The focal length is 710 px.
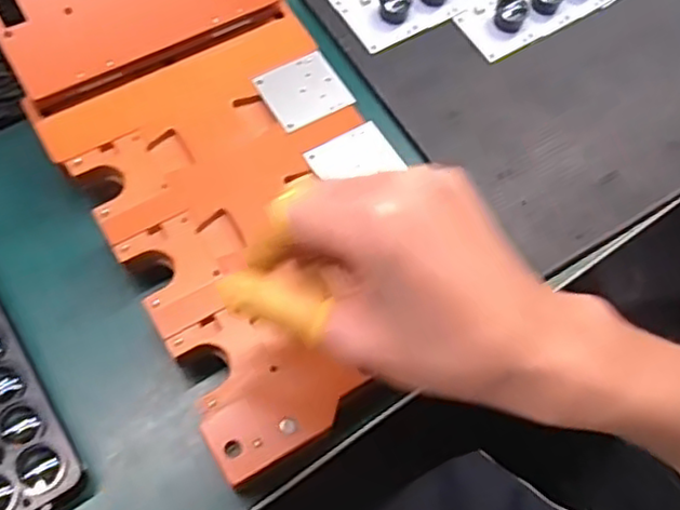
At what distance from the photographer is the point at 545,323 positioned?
27.0 centimetres

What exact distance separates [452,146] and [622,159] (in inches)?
4.27

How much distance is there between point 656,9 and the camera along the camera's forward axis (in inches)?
20.08

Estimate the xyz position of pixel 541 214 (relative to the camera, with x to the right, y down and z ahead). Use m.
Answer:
(0.125, -0.025, 0.438)

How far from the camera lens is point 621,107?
0.468m

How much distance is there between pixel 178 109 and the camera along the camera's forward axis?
41.1 centimetres

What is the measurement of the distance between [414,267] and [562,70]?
11.64 inches

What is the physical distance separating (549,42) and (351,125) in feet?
0.572

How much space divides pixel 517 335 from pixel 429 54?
0.272 m

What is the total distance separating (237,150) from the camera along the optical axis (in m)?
0.404

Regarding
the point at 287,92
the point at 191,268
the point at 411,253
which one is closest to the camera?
the point at 411,253

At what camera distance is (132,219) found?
38.0 centimetres

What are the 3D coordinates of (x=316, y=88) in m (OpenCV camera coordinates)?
(-0.014, -0.100, 0.424)

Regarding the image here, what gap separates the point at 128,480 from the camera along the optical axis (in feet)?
1.169

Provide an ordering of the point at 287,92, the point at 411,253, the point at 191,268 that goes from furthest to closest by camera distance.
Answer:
the point at 287,92, the point at 191,268, the point at 411,253

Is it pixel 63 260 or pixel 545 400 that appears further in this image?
pixel 63 260

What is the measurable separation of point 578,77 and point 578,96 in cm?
1.7

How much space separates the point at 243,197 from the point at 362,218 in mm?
156

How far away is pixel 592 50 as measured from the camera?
49.1 centimetres

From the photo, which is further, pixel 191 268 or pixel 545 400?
pixel 191 268

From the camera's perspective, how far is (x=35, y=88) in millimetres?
388

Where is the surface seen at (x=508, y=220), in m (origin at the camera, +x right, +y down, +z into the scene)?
(0.104, -0.021, 0.436)
